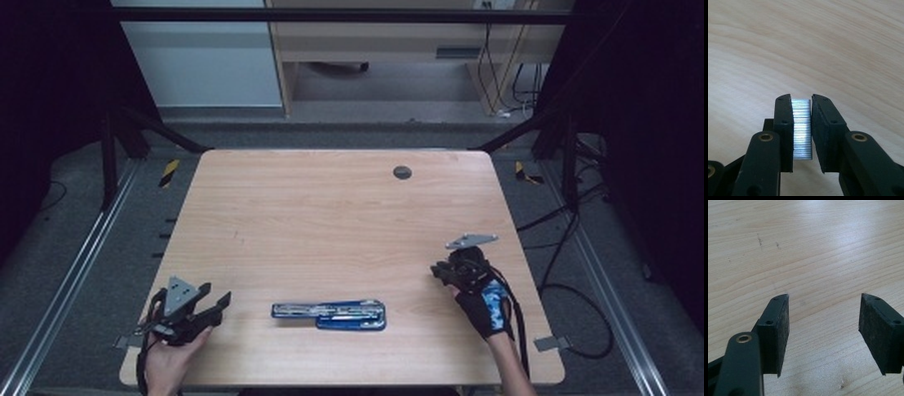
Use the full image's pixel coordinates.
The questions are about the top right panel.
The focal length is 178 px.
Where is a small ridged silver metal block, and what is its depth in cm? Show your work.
Pixel: (802, 127)
Endpoints: (800, 99), (802, 159)
Apparent span = sqrt((802 - 800)^2 + (159 - 99)^2) = 60 px
Actual span: about 3.4 cm
Depth = focal length * actual span / apparent span = 178 * 3.4 / 60 = 10.1 cm
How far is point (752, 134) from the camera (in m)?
0.132
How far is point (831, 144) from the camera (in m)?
0.075
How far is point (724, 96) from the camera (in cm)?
14.6
